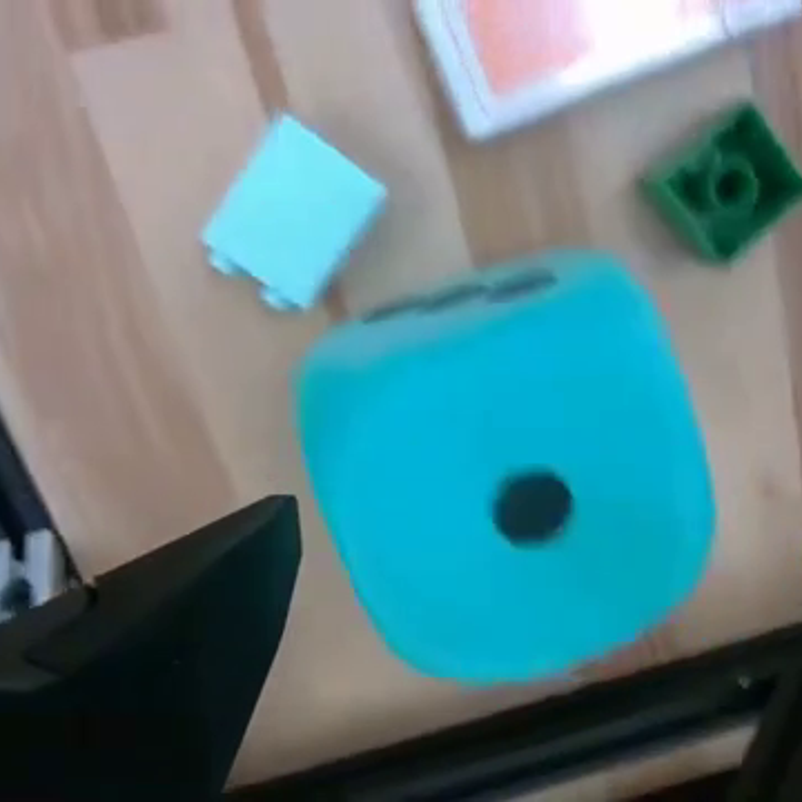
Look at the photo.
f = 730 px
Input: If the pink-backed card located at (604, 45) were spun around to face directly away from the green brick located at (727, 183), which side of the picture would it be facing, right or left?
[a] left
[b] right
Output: a
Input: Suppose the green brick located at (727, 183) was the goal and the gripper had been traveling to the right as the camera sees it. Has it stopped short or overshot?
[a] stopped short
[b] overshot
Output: a
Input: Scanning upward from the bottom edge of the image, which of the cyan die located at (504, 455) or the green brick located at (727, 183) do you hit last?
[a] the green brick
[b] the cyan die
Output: a
